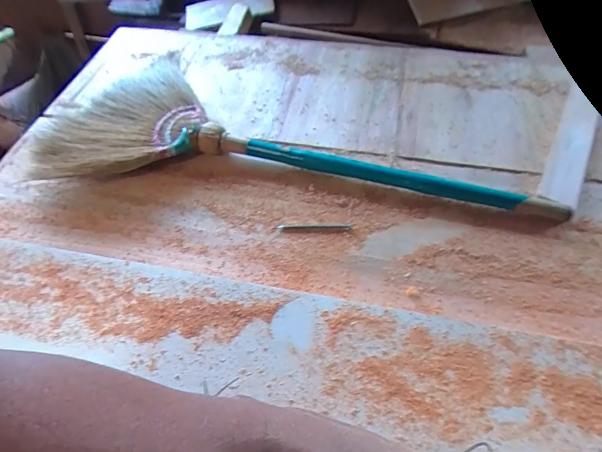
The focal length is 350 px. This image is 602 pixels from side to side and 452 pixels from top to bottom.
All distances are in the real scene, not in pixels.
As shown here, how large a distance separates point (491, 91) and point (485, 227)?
0.29m

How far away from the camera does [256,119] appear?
61.2 centimetres

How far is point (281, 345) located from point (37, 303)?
0.30 metres

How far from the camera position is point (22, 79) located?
4.923ft

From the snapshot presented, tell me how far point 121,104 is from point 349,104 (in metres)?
0.38

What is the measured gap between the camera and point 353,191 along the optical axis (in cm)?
51.9

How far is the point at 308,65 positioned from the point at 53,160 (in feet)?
1.53

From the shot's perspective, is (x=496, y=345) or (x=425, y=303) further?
(x=425, y=303)

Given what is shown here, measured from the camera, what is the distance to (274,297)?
41.7cm

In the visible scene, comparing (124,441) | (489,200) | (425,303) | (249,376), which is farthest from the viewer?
(489,200)

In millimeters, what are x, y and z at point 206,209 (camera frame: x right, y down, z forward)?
(-138, -24, 514)

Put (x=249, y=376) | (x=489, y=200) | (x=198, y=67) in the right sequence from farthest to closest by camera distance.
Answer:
(x=198, y=67)
(x=489, y=200)
(x=249, y=376)

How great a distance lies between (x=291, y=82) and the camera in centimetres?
66.8

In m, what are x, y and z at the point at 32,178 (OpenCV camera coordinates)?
(-0.408, -0.072, 0.535)

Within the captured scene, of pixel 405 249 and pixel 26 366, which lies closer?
pixel 26 366

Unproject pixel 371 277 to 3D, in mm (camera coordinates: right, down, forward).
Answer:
(89, 65, 446)

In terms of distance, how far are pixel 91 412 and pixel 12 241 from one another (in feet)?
1.31

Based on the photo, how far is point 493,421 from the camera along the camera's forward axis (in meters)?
0.34

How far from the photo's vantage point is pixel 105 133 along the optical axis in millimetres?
531

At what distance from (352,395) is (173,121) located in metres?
0.47

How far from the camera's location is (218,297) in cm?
41.9

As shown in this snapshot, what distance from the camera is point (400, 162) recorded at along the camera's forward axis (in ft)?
1.77
